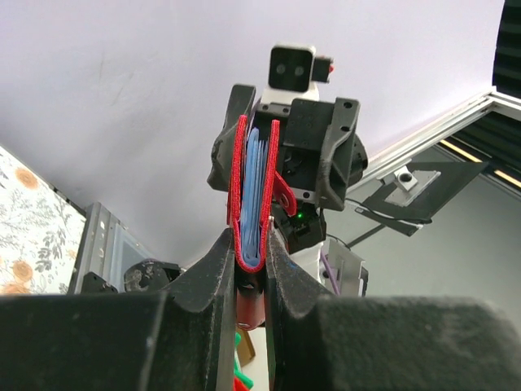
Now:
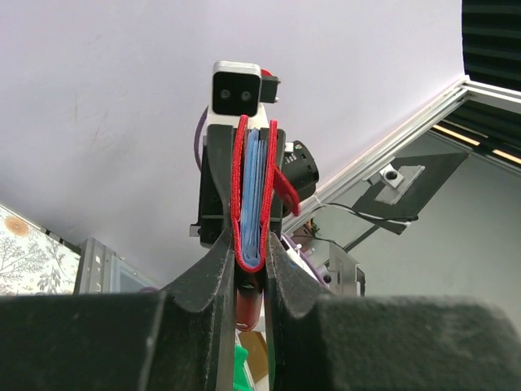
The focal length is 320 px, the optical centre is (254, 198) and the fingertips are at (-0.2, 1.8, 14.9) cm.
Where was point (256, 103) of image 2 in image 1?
[308, 80]
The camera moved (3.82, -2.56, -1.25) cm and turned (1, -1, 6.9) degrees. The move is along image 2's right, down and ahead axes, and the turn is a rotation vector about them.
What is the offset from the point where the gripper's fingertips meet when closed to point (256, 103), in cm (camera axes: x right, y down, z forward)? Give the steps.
In image 1: (308, 80)
Lens distortion: small
Corrected for the turn = (308, 80) rotated by (-1, 1, -6.9) degrees = (299, 80)
Parallax in x = 299 − 256 = 43 px
Pixels from centre = 299 − 254 = 45 px
Depth = (focal length × move right − pixels from centre × move ahead) / parallax = (320 × 3.82 − 45 × (-1.25)) / 43 = (1222.4 − (-56.25)) / 43 = 1278.65 / 43 = 29.7 cm
Right of the camera = (x − centre x) × depth / focal length = (256 − 254) × 29.7 / 320 = 0.2 cm
Down from the camera = (y − centre y) × depth / focal length = (103 − 198) × 29.7 / 320 = -8.8 cm
Offset = (right, down, depth) − fingertips = (0.2, -8.8, 29.7) − (-0.2, 1.8, 14.9) = (0.4, -10.6, 14.8) cm
Between the fingers? no
